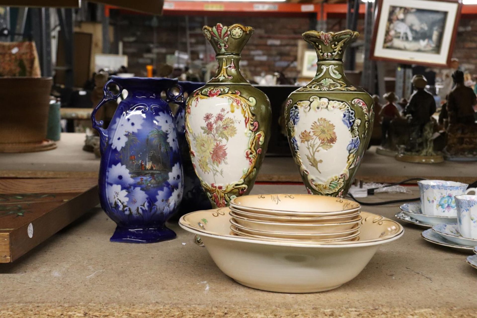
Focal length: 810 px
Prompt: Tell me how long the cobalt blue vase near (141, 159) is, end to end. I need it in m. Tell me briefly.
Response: around 0.27m

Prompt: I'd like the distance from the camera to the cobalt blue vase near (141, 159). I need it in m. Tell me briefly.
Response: Approximately 1.32m.

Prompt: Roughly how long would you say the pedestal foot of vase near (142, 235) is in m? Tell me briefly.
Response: Approximately 0.11m.

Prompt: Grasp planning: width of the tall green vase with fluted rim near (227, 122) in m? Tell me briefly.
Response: 0.13m or so.

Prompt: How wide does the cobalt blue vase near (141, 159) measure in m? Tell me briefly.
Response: Around 0.13m across.

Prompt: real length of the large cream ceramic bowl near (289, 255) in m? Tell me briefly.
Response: Roughly 0.30m.

